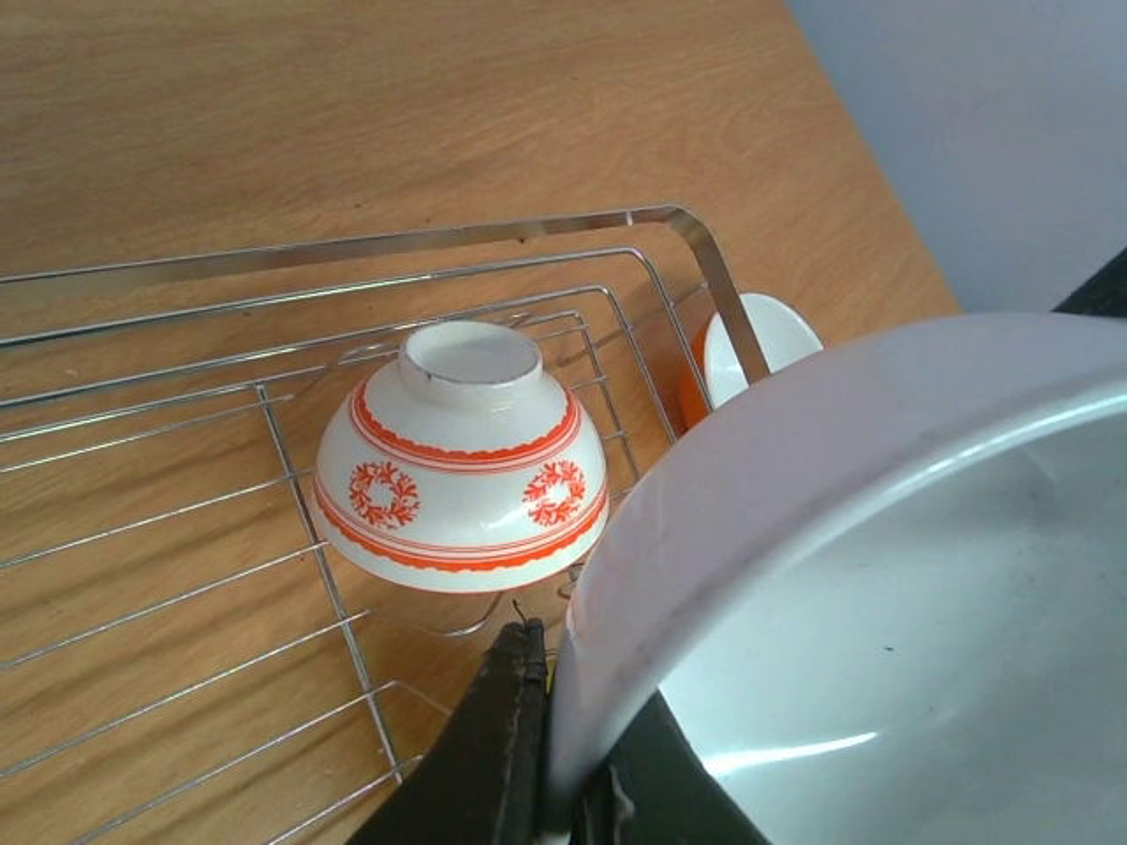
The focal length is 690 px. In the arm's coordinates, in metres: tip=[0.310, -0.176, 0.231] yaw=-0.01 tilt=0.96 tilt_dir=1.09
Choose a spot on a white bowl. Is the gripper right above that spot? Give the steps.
White bowl: pixel (460, 483)
Where the gripper would land: (262, 669)
Offset right in the picture ≈ 0.030 m
Offset up in the picture ≈ 0.055 m
Picture right, in the arm's axes = (cos(yaw), sin(yaw)) = (cos(-0.01), sin(-0.01)) = (1.000, -0.010)
Picture up, in the arm's axes = (-sin(yaw), cos(yaw)) = (0.010, 1.000)
Move = offset right × picture right + offset up × picture up = 0.030 × (1.000, -0.010) + 0.055 × (0.010, 1.000) = (0.031, 0.055) m
Target = tip + move = (0.310, -0.176) + (0.031, 0.055) = (0.341, -0.121) m
Length of the move = √(0.031² + 0.055²) = 0.063 m
Lined up (within 0.02 m)? 0.063 ≥ 0.02, so no
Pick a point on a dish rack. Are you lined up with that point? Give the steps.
Dish rack: pixel (185, 696)
Where the gripper would land: (262, 669)
Offset right in the picture ≈ -0.026 m
Offset up in the picture ≈ -0.010 m
Picture right, in the arm's axes = (cos(yaw), sin(yaw)) = (cos(-0.01), sin(-0.01)) = (1.000, -0.010)
Picture up, in the arm's axes = (-sin(yaw), cos(yaw)) = (0.010, 1.000)
Move = offset right × picture right + offset up × picture up = -0.026 × (1.000, -0.010) + (-0.010) × (0.010, 1.000) = (-0.026, -0.010) m
Target = tip + move = (0.310, -0.176) + (-0.026, -0.010) = (0.284, -0.186) m
Length of the move = √((-0.026)² + (-0.010)²) = 0.028 m
Lined up (within 0.02 m)? 0.028 ≥ 0.02, so no
